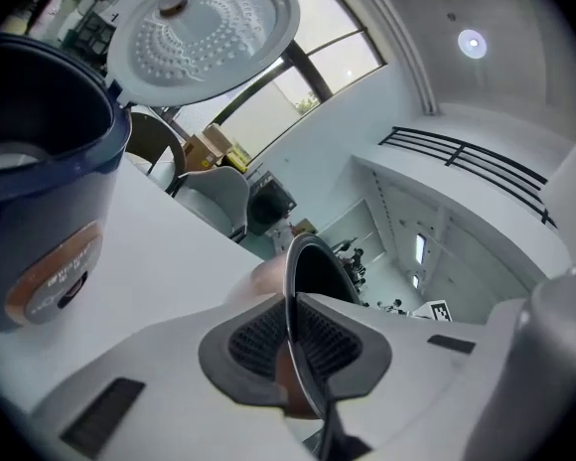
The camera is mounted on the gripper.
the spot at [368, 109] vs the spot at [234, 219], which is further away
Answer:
spot at [368, 109]
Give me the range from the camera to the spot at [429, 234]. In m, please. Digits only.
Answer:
3.03
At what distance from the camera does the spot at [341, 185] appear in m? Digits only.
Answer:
4.04
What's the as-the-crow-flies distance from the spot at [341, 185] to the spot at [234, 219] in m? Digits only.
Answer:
3.64
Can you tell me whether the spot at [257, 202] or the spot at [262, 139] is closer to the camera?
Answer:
spot at [257, 202]
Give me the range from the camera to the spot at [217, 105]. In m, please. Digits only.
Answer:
2.55
